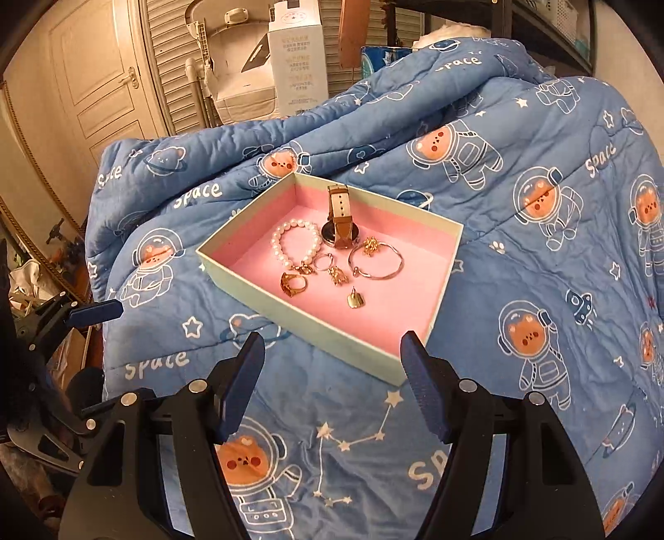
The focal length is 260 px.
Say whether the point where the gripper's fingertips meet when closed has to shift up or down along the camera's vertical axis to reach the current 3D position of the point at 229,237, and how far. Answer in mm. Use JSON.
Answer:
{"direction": "up", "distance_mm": 66}

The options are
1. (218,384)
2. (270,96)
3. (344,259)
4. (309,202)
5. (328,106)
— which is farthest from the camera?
(270,96)

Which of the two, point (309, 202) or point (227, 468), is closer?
point (227, 468)

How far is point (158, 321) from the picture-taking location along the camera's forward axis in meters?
0.205

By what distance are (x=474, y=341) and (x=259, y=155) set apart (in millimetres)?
335

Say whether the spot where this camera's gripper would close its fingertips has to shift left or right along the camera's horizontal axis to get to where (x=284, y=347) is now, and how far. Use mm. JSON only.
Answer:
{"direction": "left", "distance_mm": 39}

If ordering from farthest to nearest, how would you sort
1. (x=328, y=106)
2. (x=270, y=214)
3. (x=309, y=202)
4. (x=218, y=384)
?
(x=328, y=106)
(x=309, y=202)
(x=270, y=214)
(x=218, y=384)

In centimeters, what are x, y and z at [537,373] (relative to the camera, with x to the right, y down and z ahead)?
(18.1, 9.3, 15.5)

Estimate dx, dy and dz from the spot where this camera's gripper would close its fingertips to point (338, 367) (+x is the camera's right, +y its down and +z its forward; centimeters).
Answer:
(0.4, 4.0, 5.6)

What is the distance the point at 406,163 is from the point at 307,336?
22.7 centimetres

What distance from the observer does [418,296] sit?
22.4cm

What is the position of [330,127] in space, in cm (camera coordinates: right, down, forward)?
(-0.1, -17.8, 28.9)

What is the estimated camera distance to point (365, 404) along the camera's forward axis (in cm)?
16.4

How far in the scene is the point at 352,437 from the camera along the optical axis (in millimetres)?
149

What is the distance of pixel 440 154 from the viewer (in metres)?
0.251

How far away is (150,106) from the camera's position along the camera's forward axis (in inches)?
49.64

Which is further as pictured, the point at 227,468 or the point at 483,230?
the point at 483,230

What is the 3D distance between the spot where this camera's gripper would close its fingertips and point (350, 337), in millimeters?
23

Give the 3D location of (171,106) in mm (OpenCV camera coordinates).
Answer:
(-864, -866, 968)

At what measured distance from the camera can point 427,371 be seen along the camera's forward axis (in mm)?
84

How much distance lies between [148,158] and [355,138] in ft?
0.903

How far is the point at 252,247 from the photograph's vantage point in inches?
10.63

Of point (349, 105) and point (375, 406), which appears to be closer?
point (375, 406)

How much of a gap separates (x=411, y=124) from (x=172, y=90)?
1.346 meters

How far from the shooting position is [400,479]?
0.408 ft

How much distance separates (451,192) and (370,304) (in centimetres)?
17.4

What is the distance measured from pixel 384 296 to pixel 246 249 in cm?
15.1
